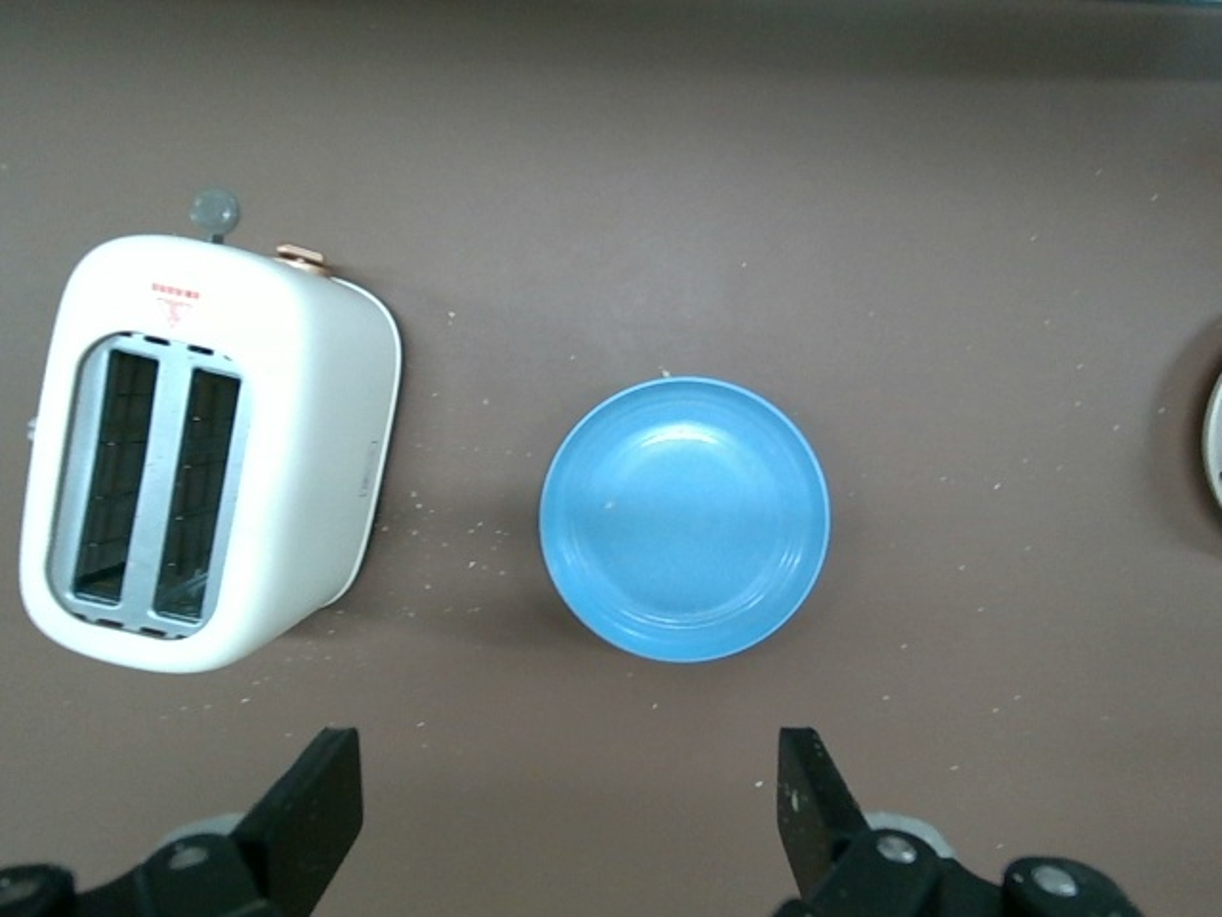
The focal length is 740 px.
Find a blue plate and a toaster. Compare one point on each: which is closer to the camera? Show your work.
Blue plate: at (684, 516), depth ~ 52.0 cm
Toaster: at (203, 449), depth ~ 37.9 cm
Compare the depths: 37.9 < 52.0
Answer: toaster
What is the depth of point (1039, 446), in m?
0.524
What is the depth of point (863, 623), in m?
0.537
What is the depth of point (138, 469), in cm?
39.1
